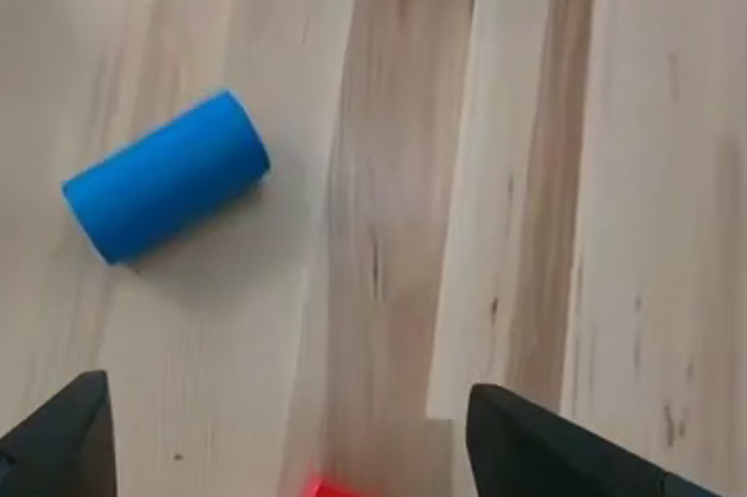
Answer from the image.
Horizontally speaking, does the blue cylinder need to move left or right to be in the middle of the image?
right
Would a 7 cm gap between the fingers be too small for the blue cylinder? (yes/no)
no
